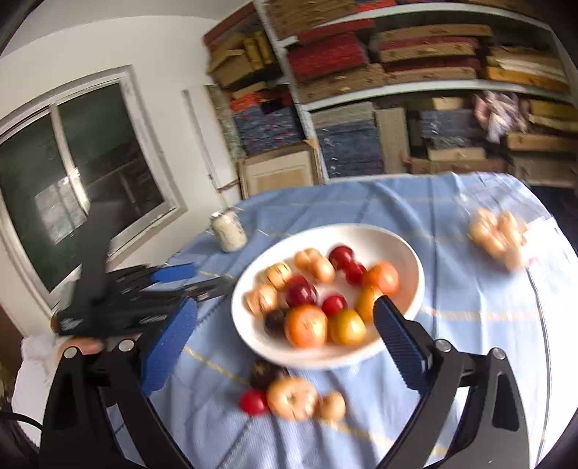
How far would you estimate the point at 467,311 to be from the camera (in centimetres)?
19.3

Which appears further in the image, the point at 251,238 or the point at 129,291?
the point at 251,238

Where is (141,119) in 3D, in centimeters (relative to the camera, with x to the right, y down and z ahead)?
(-97.8, -77.7, 113.3)

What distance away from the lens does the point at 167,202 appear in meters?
1.394

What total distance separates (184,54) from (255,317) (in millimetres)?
1939

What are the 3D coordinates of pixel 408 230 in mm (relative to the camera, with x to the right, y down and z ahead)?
(215, -8, 366)

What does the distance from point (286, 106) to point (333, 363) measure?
5.176ft

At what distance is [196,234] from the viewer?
1452 mm

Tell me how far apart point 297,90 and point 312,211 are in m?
1.039

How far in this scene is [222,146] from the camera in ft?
5.196

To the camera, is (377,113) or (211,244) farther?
(377,113)

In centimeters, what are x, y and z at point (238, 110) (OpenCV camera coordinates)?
(-39.2, -98.4, 156.5)

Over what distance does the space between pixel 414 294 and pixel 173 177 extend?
149.9 centimetres

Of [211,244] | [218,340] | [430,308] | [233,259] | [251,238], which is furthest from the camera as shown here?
[211,244]

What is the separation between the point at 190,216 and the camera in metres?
1.416

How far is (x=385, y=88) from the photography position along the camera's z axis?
94.6 centimetres

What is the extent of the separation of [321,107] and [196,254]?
1.149 m

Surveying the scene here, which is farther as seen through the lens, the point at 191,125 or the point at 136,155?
the point at 191,125

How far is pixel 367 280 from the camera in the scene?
0.251 meters

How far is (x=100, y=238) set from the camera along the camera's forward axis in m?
0.120

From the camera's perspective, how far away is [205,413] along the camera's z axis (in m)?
0.185

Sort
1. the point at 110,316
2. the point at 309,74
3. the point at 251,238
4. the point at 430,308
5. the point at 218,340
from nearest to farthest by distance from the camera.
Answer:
the point at 110,316, the point at 430,308, the point at 218,340, the point at 251,238, the point at 309,74

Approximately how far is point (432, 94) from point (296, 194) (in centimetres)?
103.9
